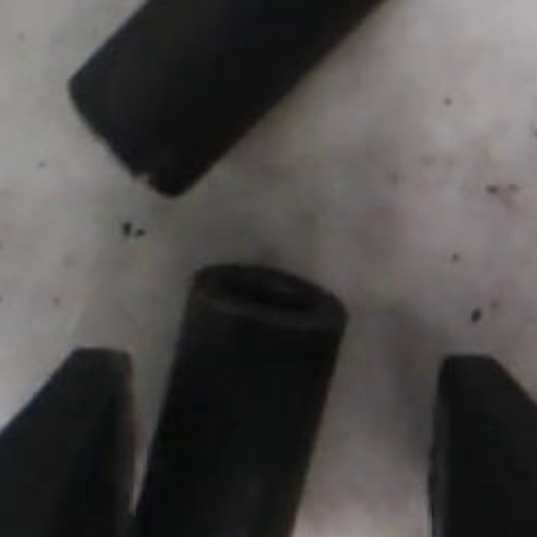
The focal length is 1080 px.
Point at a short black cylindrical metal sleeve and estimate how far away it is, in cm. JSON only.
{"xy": [264, 332], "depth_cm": 11.3}
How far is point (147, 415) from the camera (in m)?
0.131
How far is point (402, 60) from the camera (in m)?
0.123
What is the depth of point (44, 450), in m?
0.090
